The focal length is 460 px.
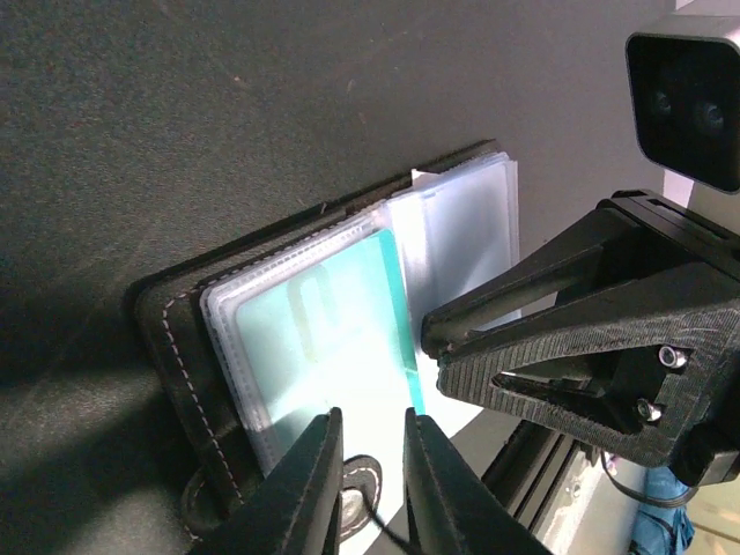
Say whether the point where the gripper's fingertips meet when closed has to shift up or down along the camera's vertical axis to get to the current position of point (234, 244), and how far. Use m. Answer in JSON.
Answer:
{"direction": "up", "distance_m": 0.041}

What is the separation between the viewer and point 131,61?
0.265ft

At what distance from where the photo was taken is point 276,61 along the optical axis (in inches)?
4.12

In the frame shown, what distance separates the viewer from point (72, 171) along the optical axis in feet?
0.25

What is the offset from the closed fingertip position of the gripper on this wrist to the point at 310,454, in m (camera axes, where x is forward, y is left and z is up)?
(-0.024, 0.010, 0.006)

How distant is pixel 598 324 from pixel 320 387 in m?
0.08

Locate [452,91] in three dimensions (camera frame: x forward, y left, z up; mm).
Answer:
(163, -29, 68)

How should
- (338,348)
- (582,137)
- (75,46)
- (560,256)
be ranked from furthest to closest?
(582,137)
(560,256)
(338,348)
(75,46)

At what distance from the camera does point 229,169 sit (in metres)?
0.10

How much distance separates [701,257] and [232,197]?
0.427ft

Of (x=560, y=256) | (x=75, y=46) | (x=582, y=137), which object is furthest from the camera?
(x=582, y=137)

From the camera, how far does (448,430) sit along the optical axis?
0.571ft

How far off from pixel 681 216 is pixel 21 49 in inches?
7.21

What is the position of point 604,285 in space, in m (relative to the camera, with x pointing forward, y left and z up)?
(0.156, -0.080, -0.001)

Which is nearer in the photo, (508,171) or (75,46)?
(75,46)

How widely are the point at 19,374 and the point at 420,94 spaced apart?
13.0cm

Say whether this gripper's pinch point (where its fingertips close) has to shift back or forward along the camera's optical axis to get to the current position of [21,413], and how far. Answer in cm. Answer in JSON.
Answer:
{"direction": "back", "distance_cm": 2.2}

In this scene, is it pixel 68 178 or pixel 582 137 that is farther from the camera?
pixel 582 137

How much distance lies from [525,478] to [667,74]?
0.23 m

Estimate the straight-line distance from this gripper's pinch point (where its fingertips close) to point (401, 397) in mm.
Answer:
48

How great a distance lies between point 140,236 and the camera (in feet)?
0.28

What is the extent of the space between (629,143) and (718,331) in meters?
0.33

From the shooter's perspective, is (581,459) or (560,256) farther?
(581,459)

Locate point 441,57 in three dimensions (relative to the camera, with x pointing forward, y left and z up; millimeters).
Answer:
(155, -24, 77)

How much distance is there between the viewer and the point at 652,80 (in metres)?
0.13

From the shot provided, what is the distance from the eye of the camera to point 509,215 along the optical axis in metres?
0.18

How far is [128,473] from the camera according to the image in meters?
0.09
